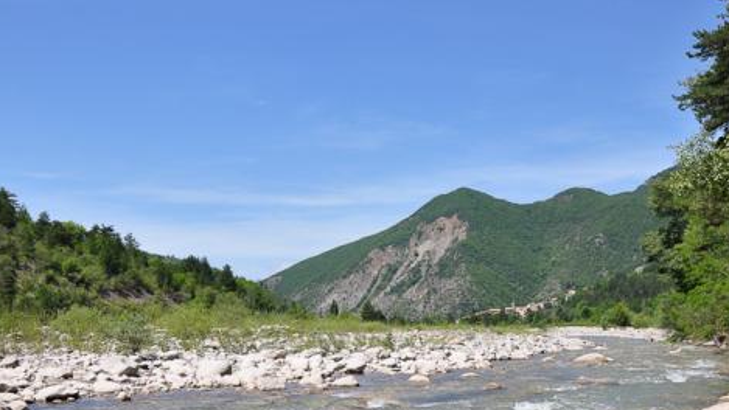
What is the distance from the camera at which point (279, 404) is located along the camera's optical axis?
18953 millimetres

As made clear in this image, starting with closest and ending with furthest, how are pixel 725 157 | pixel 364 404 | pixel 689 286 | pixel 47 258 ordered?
pixel 364 404 < pixel 725 157 < pixel 689 286 < pixel 47 258

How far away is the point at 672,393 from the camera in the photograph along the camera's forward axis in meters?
19.3

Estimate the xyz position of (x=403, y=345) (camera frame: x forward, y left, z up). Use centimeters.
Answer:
(4144, -241, -869)

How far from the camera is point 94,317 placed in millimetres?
36007

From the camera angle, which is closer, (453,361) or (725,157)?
(725,157)

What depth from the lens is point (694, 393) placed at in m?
19.0

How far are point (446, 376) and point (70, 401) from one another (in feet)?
44.4

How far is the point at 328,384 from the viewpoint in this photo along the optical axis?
76.5ft

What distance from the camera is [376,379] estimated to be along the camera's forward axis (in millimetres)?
25111

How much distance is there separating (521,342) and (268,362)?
2826 centimetres

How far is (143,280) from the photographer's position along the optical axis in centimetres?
7954

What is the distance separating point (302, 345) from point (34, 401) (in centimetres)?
1830

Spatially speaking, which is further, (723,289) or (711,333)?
(711,333)

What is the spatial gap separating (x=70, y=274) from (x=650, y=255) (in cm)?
5497

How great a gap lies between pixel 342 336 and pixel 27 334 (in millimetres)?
19790

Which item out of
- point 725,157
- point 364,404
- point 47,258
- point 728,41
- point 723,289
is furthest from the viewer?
point 47,258

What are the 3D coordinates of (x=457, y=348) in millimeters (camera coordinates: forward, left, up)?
(40653, -5675, -8734)

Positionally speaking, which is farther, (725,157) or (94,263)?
(94,263)

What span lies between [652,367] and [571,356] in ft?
32.1

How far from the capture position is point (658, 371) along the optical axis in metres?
25.9

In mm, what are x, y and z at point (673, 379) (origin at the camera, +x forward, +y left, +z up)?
(22813, -10661, -6023)

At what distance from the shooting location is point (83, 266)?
72.6 m
